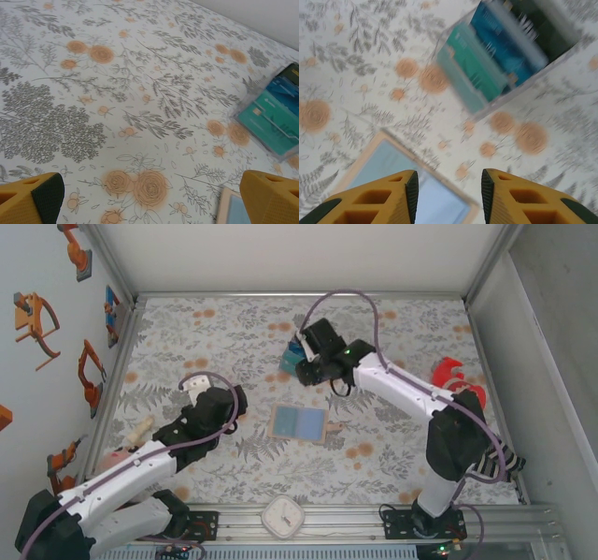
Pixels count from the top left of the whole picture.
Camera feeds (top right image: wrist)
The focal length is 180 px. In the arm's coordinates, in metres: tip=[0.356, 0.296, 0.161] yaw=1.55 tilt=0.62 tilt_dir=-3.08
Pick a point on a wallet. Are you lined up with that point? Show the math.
Wallet: pixel (387, 163)
Where the gripper would land, going straight down: (457, 156)
Gap right in the image ≈ -0.088 m
Gap up in the image ≈ -0.008 m
Image right, in the arm's axes = (cos(yaw), sin(yaw)) = (cos(1.55), sin(1.55)) = (0.021, 1.000)
Image up, in the arm's axes = (-sin(yaw), cos(yaw)) = (-1.000, 0.021)
Move = gap right * image right + gap up * image up = -0.088 * (0.021, 1.000) + (-0.008) * (-1.000, 0.021) = (0.006, -0.088) m
Goal = tip + move = (0.356, 0.296) + (0.006, -0.088) = (0.362, 0.208) m
Distance to move = sqrt(0.006^2 + (-0.088)^2) = 0.088 m
Lined up (within 0.02 m)? 0.088 >= 0.02, so no
